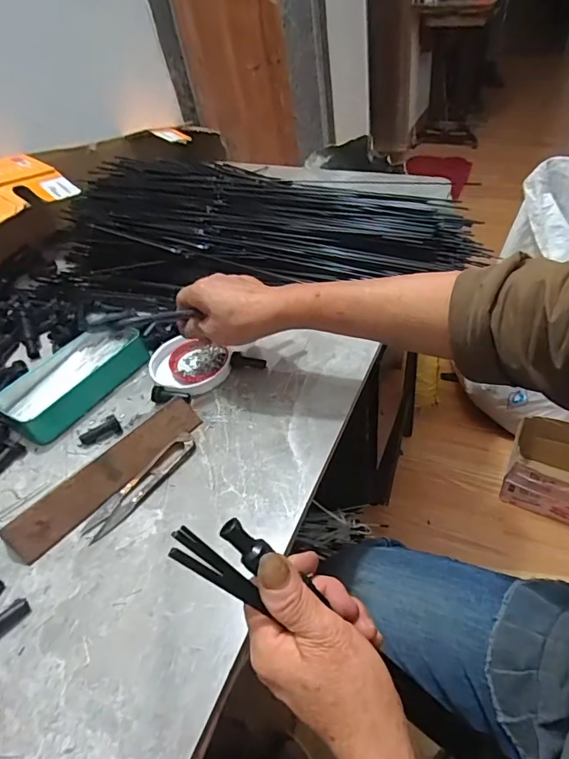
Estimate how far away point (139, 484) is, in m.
0.408
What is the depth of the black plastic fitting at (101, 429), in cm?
45.5
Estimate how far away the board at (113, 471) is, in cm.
41.5
